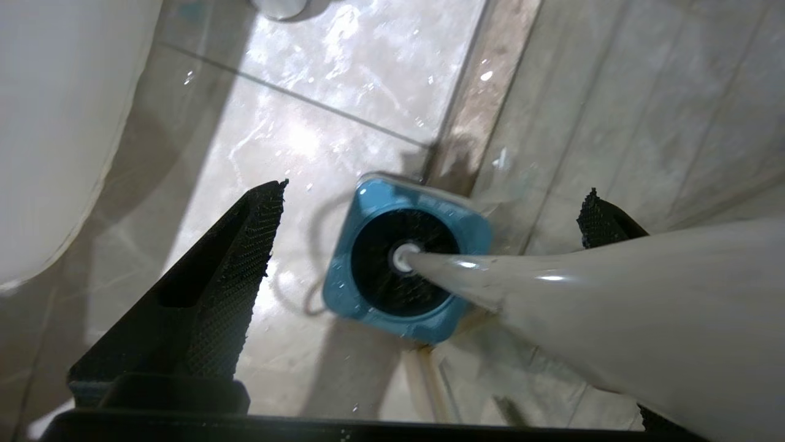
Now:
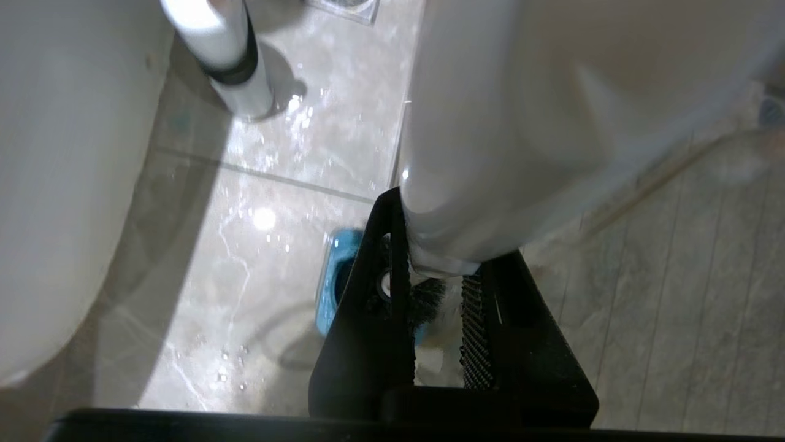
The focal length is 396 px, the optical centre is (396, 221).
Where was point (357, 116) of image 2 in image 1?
[413, 30]
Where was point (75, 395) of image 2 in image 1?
[68, 314]
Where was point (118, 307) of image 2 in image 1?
[114, 227]
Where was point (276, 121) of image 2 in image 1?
[311, 24]
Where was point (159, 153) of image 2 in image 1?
[166, 50]
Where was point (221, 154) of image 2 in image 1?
[239, 59]
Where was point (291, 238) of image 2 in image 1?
[313, 174]
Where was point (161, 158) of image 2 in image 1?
[168, 56]
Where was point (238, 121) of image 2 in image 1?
[263, 20]
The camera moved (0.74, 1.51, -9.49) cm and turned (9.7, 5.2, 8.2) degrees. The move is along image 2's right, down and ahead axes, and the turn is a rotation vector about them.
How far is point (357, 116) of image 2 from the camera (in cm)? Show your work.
Same point in image 1: (413, 30)
Lens distortion: small
Without the rotation = (413, 30) rotated by (-9.7, -5.2, -8.2) degrees = (356, 109)
Disparity in y = 109 - 116 = -7 px, too small to triangulate
Depth by eye ≈ 54.9 cm
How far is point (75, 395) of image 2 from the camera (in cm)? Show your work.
Same point in image 1: (68, 314)
Lens distortion: small
Without the rotation = (68, 314) rotated by (-9.7, -5.2, -8.2) degrees = (0, 458)
Disparity in x = 0 - 75 = -75 px
Pixels from centre = 0 - 396 = -396 px
Depth = (focal length * move right - pixels from centre * move ahead) / disparity = (396 * 0.74 - (-396) * (-9.49)) / (-75) = (293.04 - 3758.04) / (-75) = -3465 / (-75) = 46.2 cm
